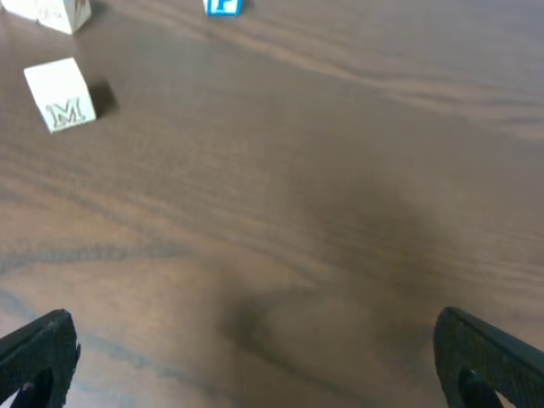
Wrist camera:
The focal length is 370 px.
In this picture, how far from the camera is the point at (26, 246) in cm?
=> 19.6 centimetres
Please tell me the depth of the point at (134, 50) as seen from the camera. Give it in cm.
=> 28.0 centimetres
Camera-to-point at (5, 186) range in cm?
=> 20.9 centimetres
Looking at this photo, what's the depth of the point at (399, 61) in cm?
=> 33.8 centimetres
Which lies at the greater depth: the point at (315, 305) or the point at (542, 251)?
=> the point at (542, 251)
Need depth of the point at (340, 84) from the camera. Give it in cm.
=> 30.8 centimetres
